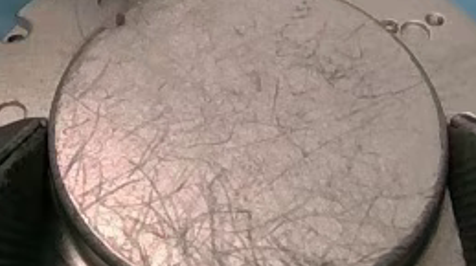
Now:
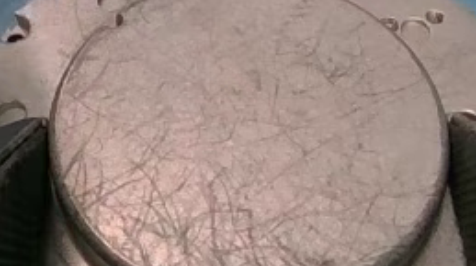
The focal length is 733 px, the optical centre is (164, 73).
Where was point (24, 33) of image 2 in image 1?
on the gripper
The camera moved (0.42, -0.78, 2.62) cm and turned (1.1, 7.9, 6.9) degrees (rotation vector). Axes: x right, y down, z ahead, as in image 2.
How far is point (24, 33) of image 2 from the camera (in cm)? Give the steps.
In image 1: it moves with the camera, so can't triangulate
Depth by eye ≈ 11.8 cm
